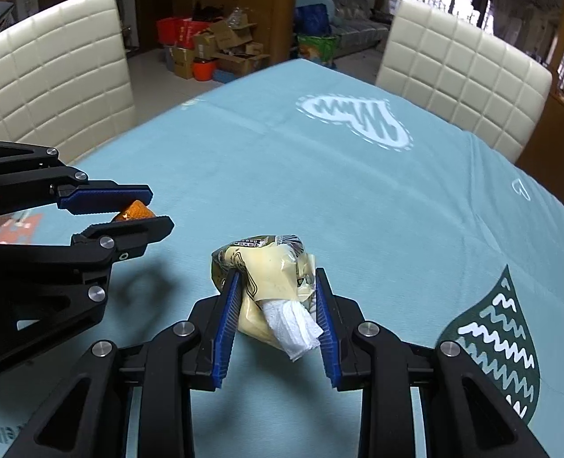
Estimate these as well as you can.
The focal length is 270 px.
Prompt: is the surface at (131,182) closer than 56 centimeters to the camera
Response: Yes.

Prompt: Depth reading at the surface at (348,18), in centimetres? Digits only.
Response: 327.6

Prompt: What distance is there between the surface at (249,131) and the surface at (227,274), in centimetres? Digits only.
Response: 23.1

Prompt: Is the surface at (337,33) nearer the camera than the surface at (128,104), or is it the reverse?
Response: surface at (128,104)

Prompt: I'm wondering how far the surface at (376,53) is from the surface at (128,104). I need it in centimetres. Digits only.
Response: 397.3

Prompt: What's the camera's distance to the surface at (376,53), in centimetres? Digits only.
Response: 327.0

